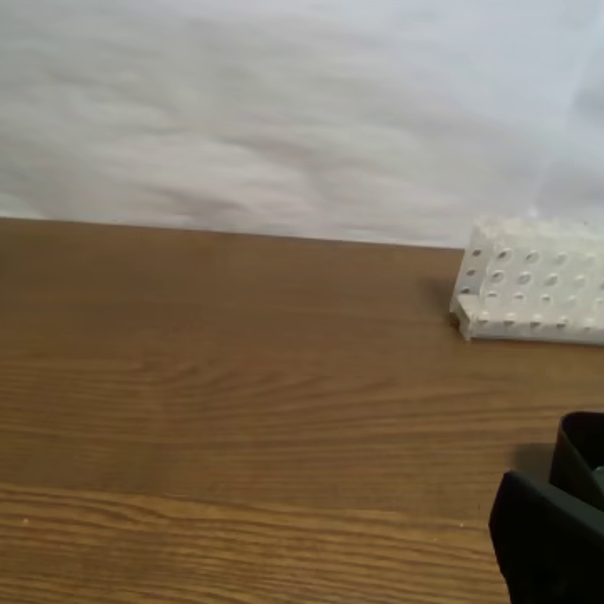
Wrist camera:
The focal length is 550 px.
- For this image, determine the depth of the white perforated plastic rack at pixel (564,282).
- 44 centimetres
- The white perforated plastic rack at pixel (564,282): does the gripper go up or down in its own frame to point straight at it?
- Down
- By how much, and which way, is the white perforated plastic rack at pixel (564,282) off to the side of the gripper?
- Right 25 centimetres
